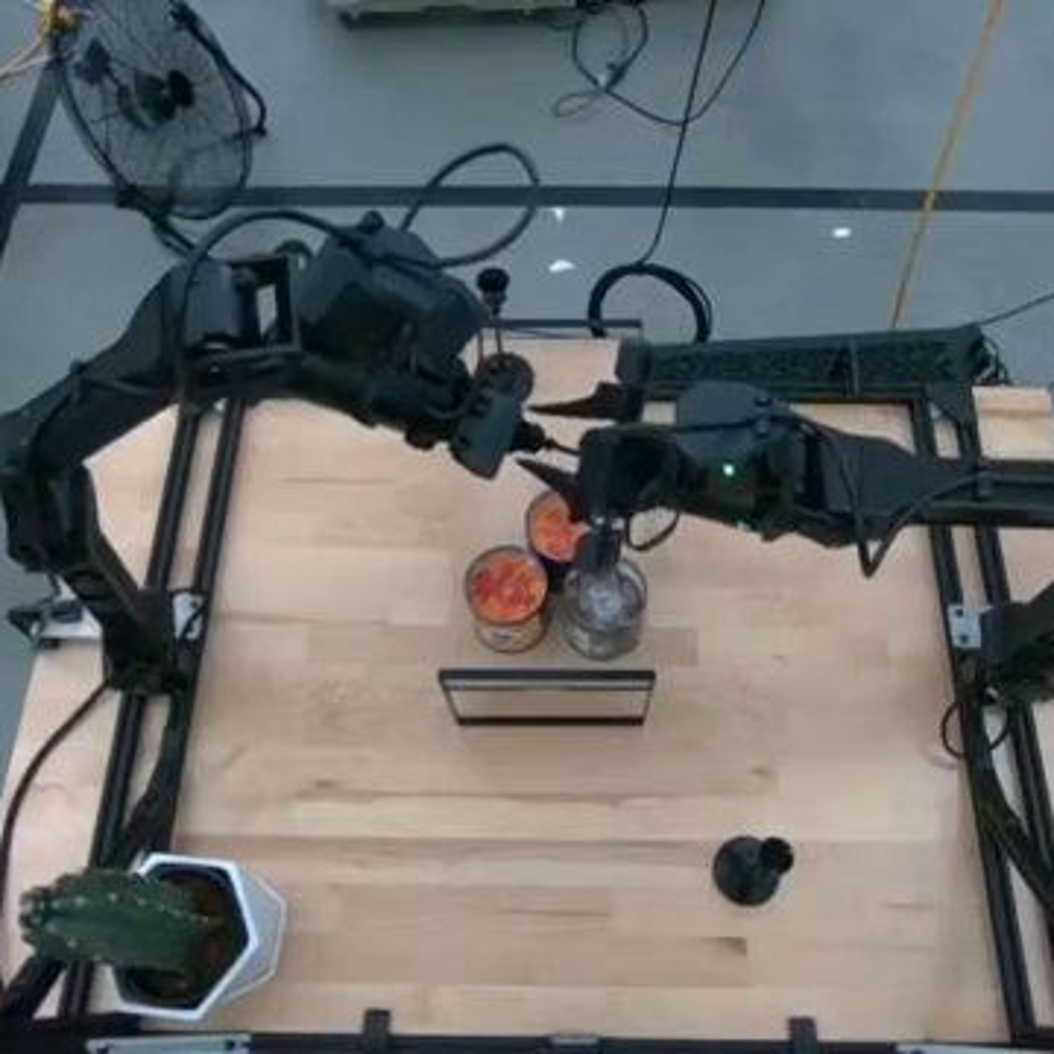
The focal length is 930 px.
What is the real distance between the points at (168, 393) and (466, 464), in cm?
18.4
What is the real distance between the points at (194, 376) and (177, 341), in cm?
2.2
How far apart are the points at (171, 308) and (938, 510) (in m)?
0.512
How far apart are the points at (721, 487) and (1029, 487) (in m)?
0.214
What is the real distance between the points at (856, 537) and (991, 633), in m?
0.361
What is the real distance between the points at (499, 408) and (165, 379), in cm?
19.8
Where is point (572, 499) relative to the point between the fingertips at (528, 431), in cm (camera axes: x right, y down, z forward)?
3.4, 5.3, -2.4
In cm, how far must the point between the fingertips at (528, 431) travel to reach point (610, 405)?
7.1
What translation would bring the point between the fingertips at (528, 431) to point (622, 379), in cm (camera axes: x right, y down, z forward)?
7.0, -3.4, -4.5
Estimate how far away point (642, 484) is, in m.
0.658
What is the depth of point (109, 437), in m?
0.605
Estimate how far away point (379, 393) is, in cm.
61.2
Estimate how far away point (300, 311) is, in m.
0.552
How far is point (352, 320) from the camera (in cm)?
54.5
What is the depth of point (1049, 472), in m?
0.643
